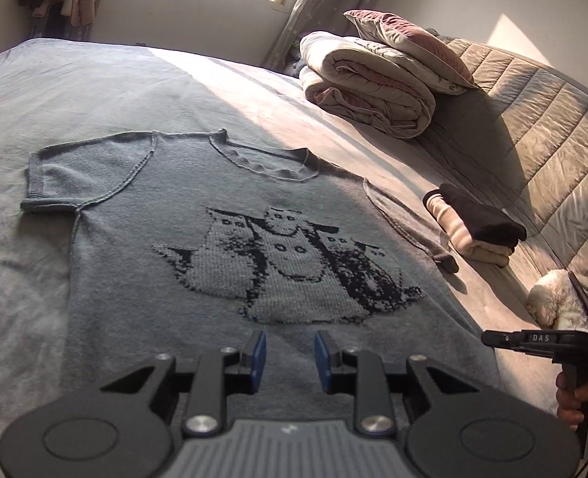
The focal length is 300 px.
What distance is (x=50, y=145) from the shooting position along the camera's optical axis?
27.4 centimetres

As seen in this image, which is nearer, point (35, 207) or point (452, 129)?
point (35, 207)

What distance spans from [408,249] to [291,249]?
197mm

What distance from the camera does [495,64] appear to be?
882 millimetres

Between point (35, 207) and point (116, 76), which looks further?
point (116, 76)

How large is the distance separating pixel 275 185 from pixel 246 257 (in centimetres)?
15.8

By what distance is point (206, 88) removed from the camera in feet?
2.246

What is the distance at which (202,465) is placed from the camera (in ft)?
0.137

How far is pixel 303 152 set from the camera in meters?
0.502

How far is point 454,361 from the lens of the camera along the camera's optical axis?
264 millimetres

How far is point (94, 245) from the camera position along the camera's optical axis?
202 mm

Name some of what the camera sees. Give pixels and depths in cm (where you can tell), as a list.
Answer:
- quilted headboard (541, 136)
- dark red pillow (408, 36): 81.8 cm
- grey sweater (165, 281): 21.2 cm
- rolled duvet (364, 88): 94.7 cm

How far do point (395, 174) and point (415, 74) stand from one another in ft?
1.904

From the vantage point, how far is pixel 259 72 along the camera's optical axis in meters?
1.152

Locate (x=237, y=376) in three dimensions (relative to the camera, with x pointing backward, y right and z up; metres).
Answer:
(-0.087, -0.018, -0.044)

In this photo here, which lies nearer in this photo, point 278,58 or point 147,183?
point 147,183

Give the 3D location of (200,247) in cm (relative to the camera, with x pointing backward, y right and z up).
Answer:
(-25.4, -8.2, -0.7)

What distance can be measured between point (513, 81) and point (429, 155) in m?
0.513
